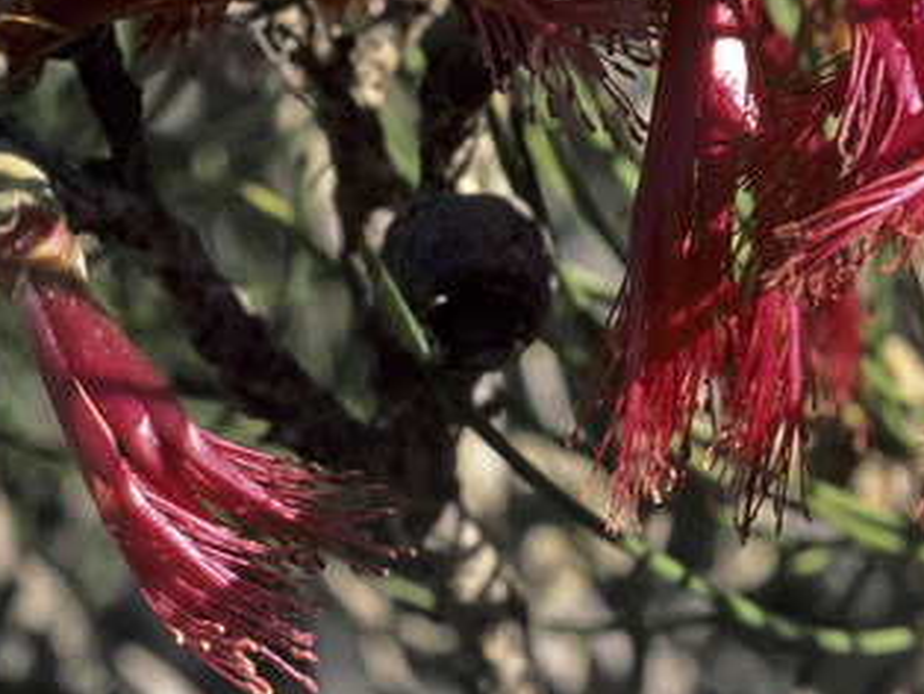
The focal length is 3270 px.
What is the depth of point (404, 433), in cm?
21.1
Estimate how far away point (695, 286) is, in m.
0.167
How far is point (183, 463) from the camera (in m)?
0.170
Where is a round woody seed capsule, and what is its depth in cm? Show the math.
Position in the image: (472, 274)
Edges: (425, 195), (516, 354)
Apparent span = √((516 − 425)² + (354 − 195)²) = 183 px
Actual span ≈ 1.1 cm
Distance from the camera = focal length × actual span / apparent span = 3270 × 1.1 / 183 = 19.7 cm
